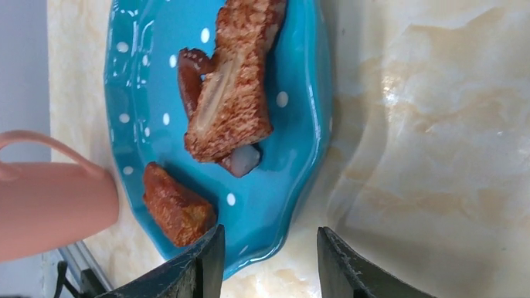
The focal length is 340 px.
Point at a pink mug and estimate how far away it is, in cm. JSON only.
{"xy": [39, 204], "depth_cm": 26.5}
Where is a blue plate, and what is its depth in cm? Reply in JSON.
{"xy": [155, 26], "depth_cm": 21.4}
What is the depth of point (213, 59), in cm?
14.9
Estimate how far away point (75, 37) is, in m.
0.34
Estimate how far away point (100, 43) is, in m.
0.30
